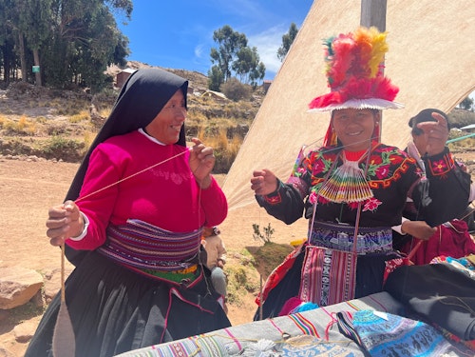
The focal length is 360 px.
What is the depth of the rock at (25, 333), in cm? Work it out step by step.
Edge pixels: (13, 328), (36, 328)
True size ≈ 15.0 cm
Size in pixels = 36 - 13 = 23 px
Depth = focal length * true size / size in pixels = 360 * 15.0 / 23 = 234.8 cm
